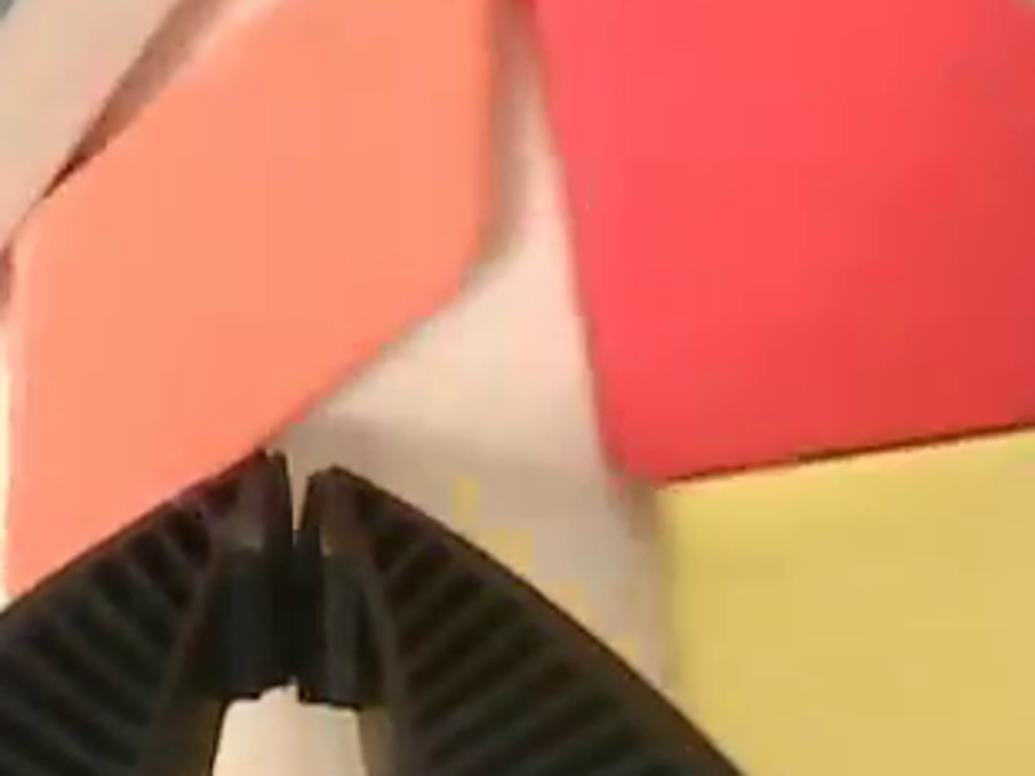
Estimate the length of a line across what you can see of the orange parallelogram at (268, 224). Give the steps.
Real size ~ 2.8 cm
Edge pixels: (153, 94), (378, 348)
Size in pixels = sqrt((378 - 153)**2 + (348 - 94)**2) = 339 px
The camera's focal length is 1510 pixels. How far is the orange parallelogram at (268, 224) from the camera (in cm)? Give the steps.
Depth = focal length * real size / size in pixels = 1510 * 2.8 / 339 = 12.5 cm
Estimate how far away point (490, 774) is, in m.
0.092
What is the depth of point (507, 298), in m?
0.127
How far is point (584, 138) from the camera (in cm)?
12.0
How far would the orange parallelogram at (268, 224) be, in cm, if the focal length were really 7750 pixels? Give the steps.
Depth = focal length * real size / size in pixels = 7750 * 2.8 / 339 = 64.0 cm
